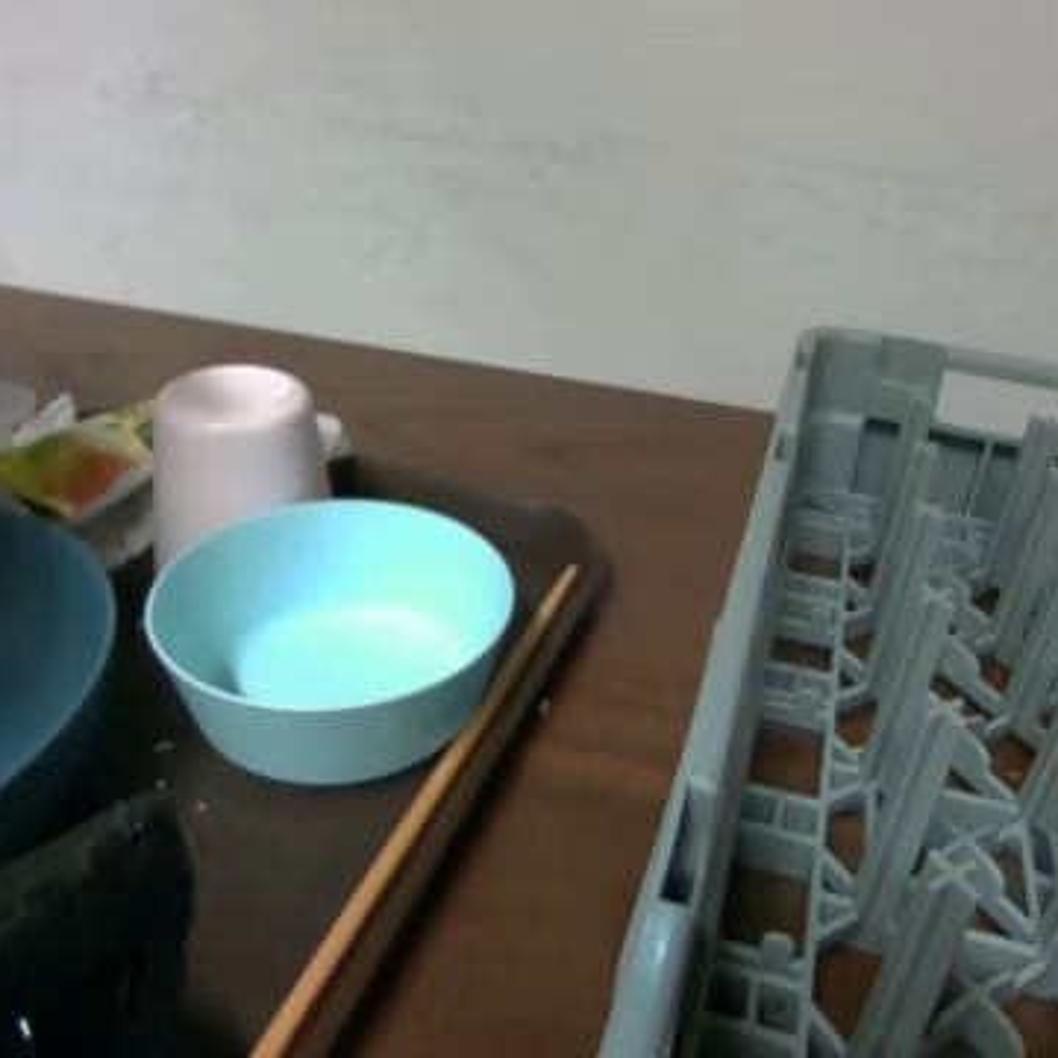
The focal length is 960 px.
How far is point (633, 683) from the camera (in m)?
0.37
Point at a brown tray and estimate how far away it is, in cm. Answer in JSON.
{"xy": [283, 839], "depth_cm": 28.6}
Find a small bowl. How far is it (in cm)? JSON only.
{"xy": [330, 612], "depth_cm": 37.2}
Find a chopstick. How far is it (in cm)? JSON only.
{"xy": [336, 944], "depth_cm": 25.3}
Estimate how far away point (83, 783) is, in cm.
29.6
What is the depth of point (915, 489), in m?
0.44
